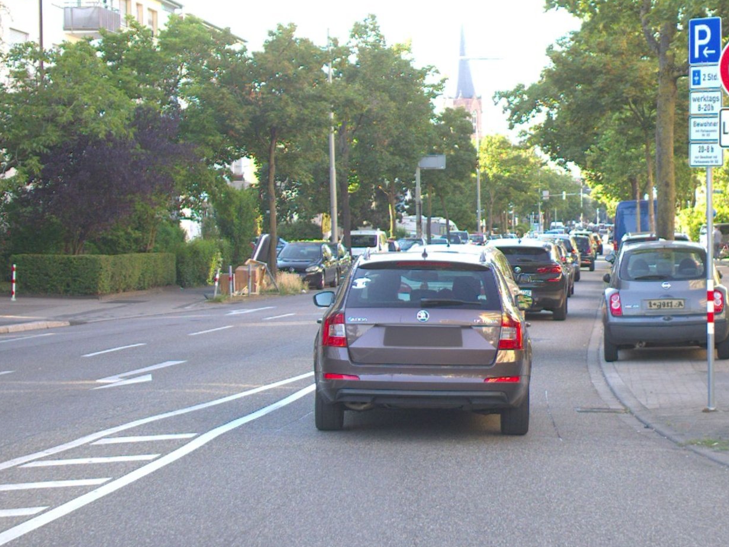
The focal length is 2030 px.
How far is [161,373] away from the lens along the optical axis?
2386 cm

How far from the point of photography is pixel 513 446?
15.7 meters

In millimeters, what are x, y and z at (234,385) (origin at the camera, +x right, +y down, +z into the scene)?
(-1369, 1177, 21461)

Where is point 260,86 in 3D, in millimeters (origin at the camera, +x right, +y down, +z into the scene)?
(-3171, -5643, 61834)

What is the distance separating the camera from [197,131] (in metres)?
59.6

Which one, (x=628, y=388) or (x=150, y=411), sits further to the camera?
(x=628, y=388)

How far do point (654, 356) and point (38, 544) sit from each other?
17.3 meters

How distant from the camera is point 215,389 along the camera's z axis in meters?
20.6

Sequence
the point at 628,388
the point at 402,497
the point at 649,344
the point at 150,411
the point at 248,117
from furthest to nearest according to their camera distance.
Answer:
1. the point at 248,117
2. the point at 649,344
3. the point at 628,388
4. the point at 150,411
5. the point at 402,497

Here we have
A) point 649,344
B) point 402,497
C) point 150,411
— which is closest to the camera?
point 402,497

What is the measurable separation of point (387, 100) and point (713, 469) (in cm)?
5928

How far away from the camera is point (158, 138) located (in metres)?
55.2

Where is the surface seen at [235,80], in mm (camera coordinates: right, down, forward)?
(-3909, -5837, 61868)

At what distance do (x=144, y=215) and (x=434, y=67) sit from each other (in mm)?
28240

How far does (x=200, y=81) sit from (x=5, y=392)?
138 ft

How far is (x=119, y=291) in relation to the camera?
53481mm

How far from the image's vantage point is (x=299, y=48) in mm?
59050

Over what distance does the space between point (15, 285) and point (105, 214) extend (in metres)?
3.03

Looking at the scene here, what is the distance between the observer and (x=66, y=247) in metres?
61.5

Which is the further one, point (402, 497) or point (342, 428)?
point (342, 428)

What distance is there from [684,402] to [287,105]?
3993 cm

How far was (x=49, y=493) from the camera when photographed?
1248 cm

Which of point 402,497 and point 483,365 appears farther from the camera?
point 483,365
